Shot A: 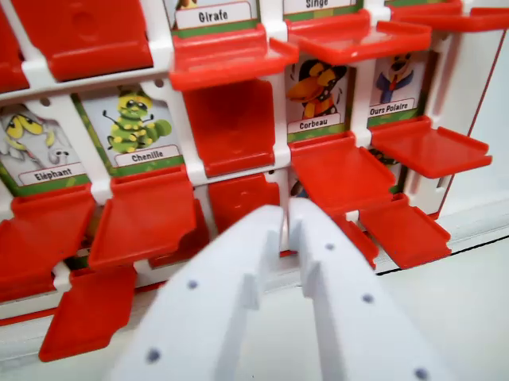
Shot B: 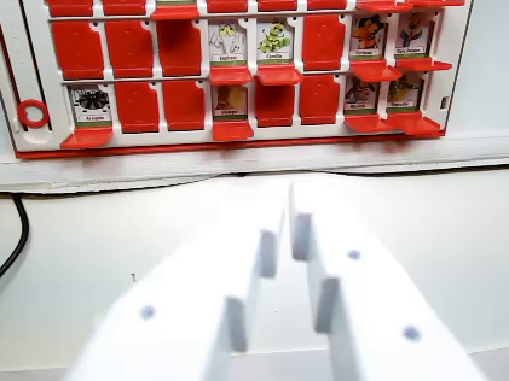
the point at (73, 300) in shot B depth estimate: 274 mm
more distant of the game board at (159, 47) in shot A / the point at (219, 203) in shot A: The point at (219, 203) in shot A
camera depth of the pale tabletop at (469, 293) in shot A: 155 mm
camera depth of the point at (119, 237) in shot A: 77 mm
